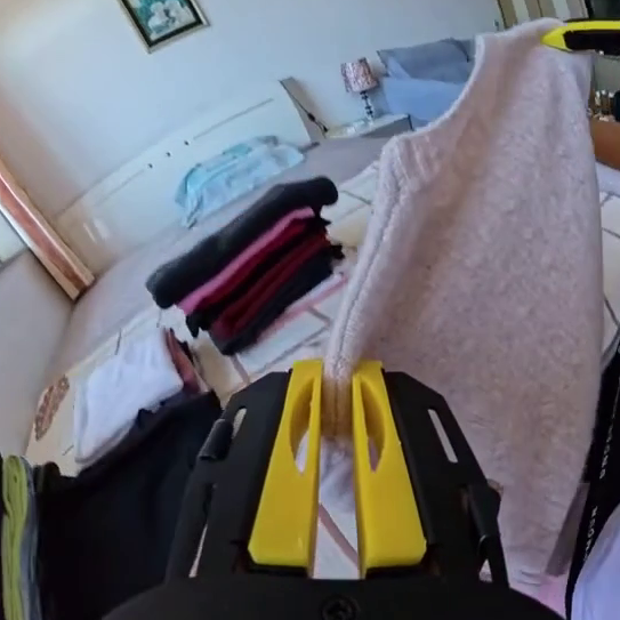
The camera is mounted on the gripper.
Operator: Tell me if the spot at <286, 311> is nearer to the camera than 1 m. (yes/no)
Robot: yes
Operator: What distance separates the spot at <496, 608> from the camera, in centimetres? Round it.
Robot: 3 cm
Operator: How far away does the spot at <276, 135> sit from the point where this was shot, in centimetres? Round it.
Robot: 244 cm
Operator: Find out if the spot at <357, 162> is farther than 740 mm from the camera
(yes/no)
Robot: yes
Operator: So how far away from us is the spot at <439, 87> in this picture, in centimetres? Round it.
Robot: 200 cm
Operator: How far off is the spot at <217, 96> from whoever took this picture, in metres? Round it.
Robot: 2.21 m
